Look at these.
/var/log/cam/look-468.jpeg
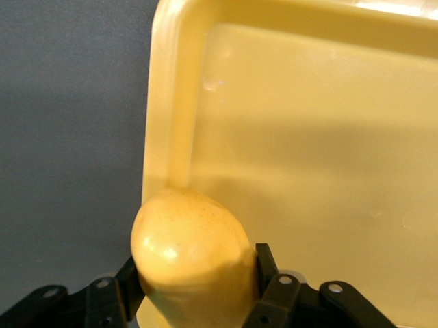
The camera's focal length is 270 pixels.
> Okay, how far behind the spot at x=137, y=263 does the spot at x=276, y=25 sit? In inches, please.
1.3 inches
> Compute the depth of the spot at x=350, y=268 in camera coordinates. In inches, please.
8.6 inches
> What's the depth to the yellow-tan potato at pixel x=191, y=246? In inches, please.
4.5 inches
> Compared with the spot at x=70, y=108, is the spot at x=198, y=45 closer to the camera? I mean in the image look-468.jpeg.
yes
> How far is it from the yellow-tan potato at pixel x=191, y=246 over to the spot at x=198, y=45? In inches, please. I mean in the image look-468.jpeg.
4.4 inches
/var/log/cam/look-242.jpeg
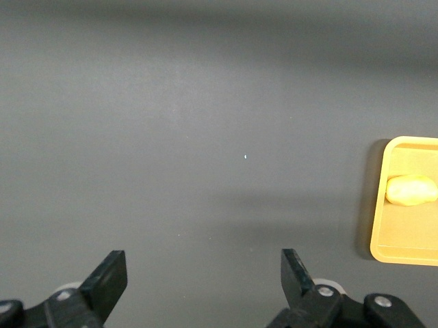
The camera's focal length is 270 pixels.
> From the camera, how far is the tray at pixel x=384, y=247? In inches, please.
22.4 inches
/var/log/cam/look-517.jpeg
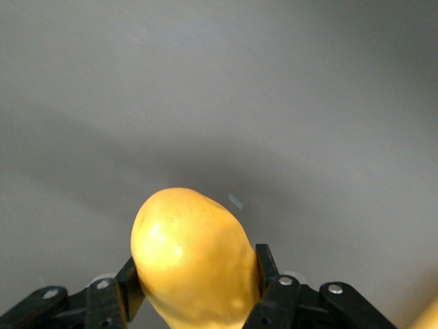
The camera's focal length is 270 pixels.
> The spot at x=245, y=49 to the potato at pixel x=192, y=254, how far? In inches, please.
7.2 inches
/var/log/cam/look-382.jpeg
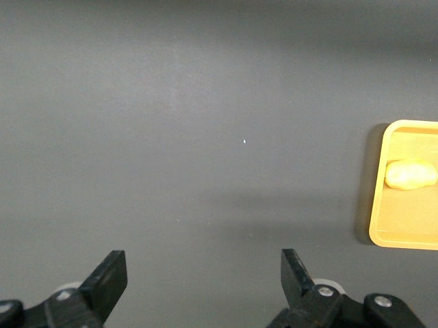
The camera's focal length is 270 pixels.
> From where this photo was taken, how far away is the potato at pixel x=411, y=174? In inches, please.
20.4 inches
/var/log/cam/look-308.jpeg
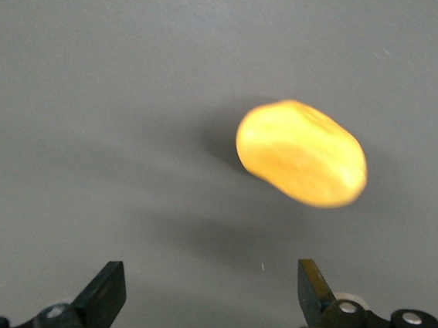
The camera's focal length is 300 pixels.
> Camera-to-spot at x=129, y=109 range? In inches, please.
9.7 inches
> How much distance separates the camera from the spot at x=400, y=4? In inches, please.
8.0 inches
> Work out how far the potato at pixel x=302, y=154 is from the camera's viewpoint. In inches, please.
7.6 inches
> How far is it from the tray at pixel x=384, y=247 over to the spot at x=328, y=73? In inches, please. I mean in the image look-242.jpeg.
15.3 inches
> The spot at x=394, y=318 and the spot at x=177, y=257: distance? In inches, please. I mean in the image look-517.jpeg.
13.6 inches
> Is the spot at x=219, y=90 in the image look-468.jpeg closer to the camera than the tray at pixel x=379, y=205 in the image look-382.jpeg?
yes
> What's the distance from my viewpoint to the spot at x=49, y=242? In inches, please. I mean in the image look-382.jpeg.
22.9 inches
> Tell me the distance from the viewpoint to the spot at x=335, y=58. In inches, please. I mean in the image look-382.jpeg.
20.7 inches
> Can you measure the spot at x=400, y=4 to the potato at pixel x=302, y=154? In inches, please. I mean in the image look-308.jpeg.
5.0 inches
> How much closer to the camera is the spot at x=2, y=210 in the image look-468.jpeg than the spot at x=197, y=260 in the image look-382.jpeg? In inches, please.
15.1 inches
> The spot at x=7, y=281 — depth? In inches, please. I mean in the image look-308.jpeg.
12.4 inches
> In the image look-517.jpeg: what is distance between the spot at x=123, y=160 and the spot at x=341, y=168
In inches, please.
8.4 inches
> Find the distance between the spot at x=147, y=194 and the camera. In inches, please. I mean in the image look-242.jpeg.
22.1 inches
